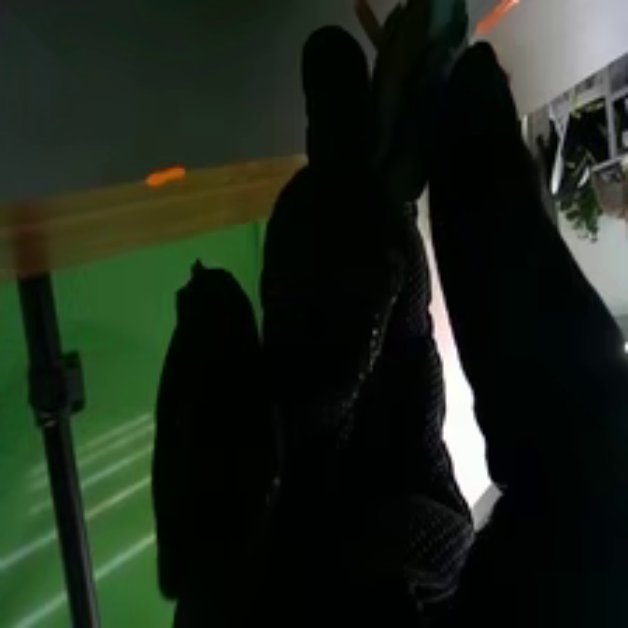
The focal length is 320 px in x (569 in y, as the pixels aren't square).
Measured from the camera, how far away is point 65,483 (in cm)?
28.4

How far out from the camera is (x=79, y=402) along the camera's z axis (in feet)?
0.961

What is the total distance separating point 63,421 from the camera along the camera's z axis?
0.281m

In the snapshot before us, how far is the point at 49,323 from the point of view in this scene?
0.277m

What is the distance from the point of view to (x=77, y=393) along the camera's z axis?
0.289 metres
